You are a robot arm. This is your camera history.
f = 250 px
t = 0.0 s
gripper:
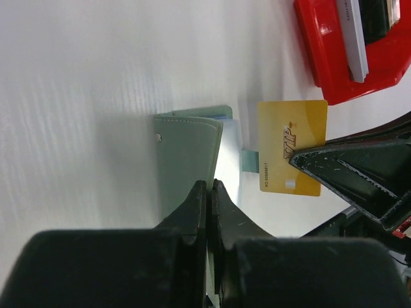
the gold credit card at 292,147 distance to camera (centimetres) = 20.9
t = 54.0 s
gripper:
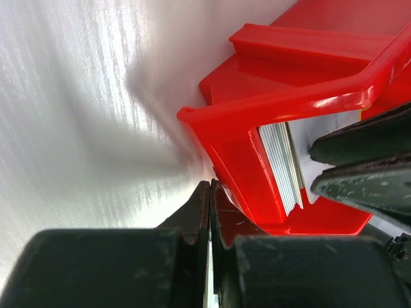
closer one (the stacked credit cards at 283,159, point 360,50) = point 360,50
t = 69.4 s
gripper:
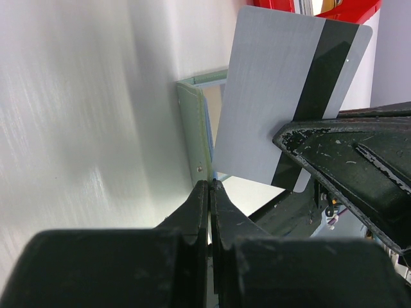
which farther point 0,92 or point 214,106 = point 214,106
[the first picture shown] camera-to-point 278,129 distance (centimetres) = 20.9
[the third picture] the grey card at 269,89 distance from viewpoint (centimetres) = 11.5
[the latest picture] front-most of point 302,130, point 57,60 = point 302,130
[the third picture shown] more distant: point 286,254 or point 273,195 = point 273,195
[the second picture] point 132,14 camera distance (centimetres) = 9.7
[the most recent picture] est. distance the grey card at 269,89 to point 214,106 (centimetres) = 11.6
